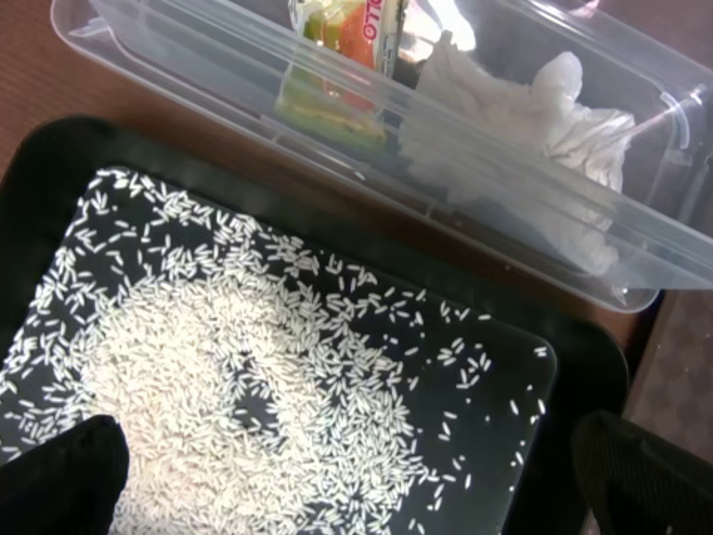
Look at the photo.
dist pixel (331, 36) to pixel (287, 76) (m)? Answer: 0.079
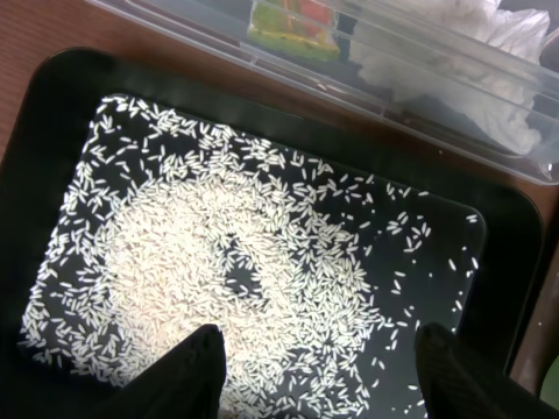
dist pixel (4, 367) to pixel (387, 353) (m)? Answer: 0.220
